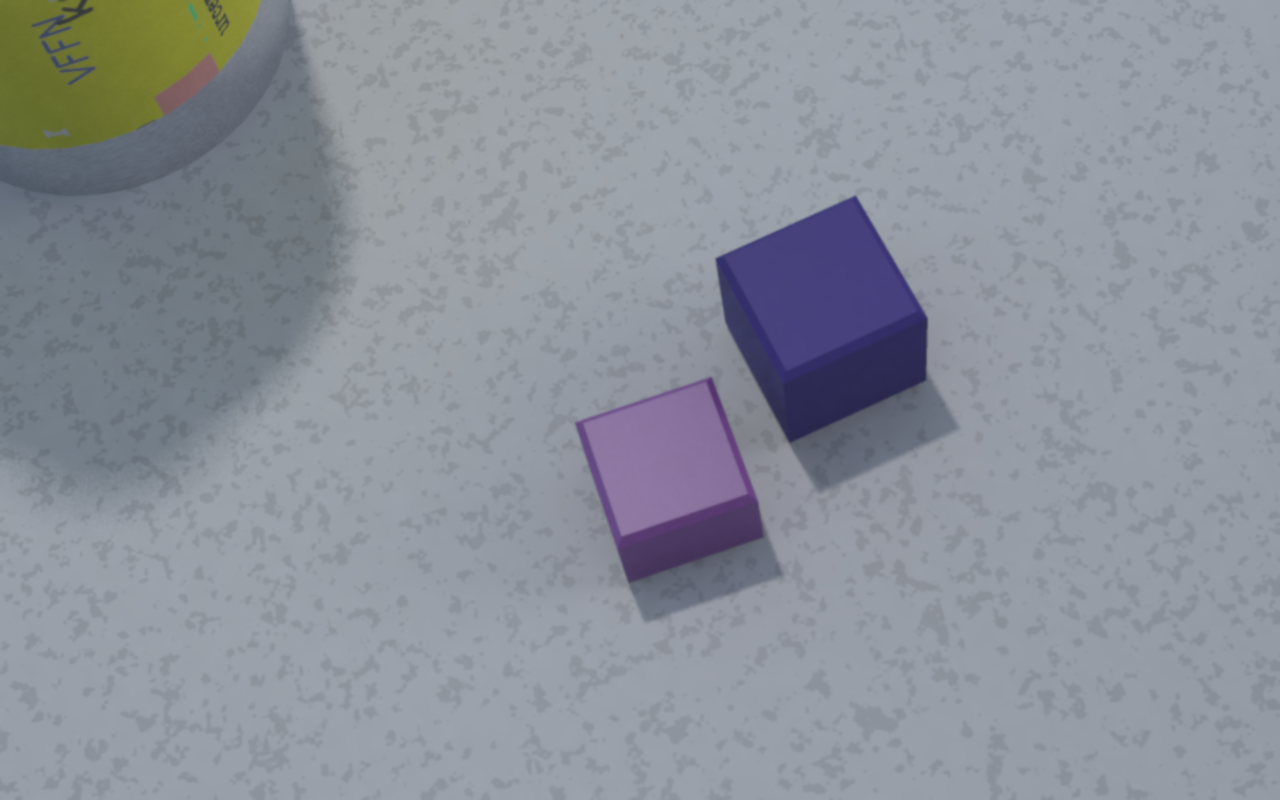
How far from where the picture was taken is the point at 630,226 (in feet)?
1.155

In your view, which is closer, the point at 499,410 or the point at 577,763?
the point at 577,763

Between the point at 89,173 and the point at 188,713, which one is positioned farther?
the point at 89,173

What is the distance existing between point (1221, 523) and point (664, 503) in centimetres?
8.2

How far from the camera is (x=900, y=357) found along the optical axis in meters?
0.322

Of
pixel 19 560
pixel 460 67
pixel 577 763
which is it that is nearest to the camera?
pixel 577 763

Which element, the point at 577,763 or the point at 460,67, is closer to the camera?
the point at 577,763

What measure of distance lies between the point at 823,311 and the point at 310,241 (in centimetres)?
9.2

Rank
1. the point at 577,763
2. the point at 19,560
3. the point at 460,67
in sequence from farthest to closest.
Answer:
the point at 460,67
the point at 19,560
the point at 577,763

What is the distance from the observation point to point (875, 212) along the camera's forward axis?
34.8cm

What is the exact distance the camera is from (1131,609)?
0.316 metres

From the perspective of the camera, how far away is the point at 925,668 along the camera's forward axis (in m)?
0.315

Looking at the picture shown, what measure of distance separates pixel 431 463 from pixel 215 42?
0.077 m

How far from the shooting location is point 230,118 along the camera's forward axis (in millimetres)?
365

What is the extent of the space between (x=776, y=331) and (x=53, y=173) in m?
0.128

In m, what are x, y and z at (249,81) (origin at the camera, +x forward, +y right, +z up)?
(0.365, -0.065, 0.053)

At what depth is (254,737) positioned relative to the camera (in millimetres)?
322

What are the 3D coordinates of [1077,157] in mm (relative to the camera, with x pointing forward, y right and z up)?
(349, 70, 39)

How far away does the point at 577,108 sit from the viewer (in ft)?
1.190

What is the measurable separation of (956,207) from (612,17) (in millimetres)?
69

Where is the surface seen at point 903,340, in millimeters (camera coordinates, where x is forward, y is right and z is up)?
(318, 38, 9)

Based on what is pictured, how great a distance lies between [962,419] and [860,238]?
3.3 centimetres

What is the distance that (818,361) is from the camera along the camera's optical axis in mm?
313
